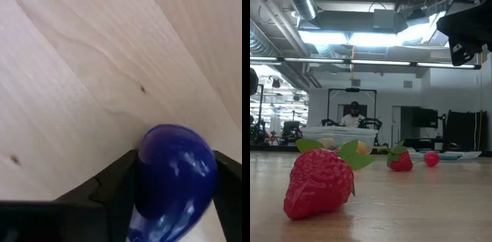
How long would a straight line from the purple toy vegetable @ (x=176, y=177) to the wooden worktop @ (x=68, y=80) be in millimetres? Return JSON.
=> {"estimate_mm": 59}
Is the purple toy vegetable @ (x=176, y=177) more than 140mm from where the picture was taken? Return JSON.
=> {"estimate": false}
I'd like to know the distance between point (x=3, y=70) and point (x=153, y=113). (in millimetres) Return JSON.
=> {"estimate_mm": 64}
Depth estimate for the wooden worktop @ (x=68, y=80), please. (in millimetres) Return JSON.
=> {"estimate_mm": 95}
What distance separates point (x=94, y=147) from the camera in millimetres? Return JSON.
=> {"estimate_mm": 101}
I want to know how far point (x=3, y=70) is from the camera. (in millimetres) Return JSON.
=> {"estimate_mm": 94}
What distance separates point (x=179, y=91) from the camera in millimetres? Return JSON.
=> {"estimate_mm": 94}
